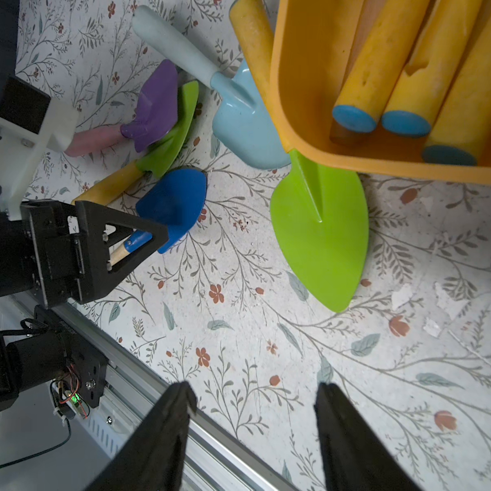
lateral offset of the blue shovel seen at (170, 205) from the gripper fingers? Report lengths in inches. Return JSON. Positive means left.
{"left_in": 3.6}
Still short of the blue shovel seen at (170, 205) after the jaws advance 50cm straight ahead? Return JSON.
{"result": false}
